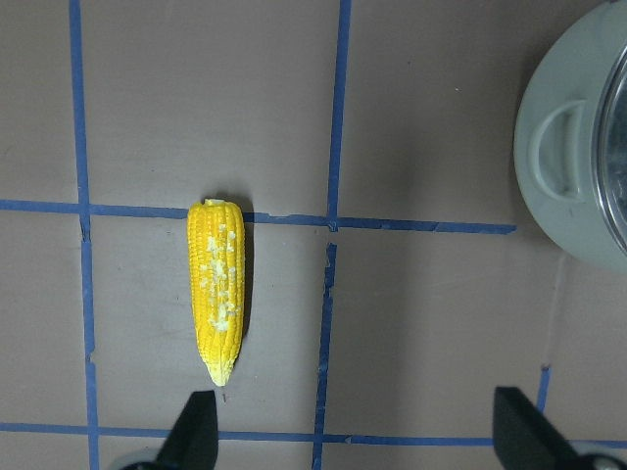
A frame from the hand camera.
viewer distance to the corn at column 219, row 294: 40.7 cm
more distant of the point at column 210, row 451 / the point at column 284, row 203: The point at column 284, row 203
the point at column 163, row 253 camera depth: 44.5 cm
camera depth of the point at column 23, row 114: 41.4 cm
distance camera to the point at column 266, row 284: 45.6 cm
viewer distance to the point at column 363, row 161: 43.4 cm
